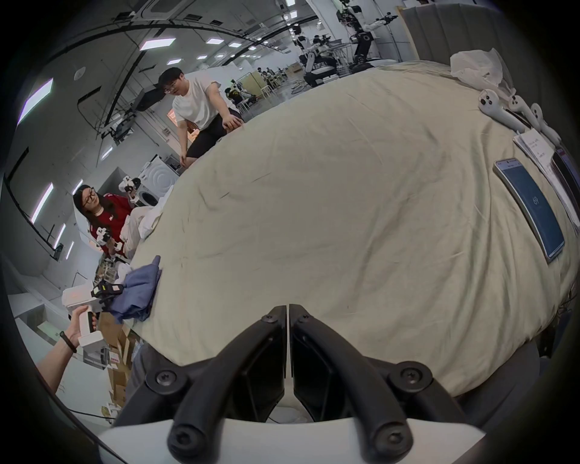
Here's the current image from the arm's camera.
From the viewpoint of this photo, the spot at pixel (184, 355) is 0.198 m away.
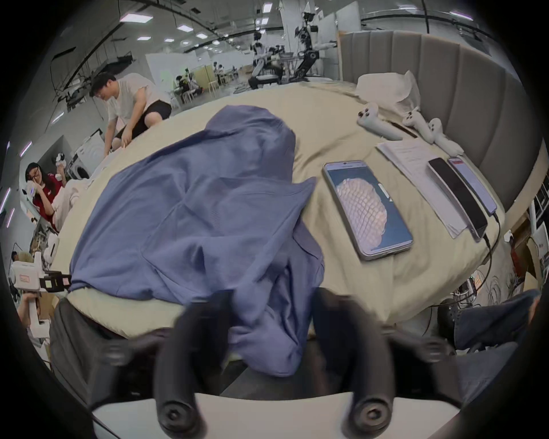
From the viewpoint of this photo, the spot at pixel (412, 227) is 0.150 m away.
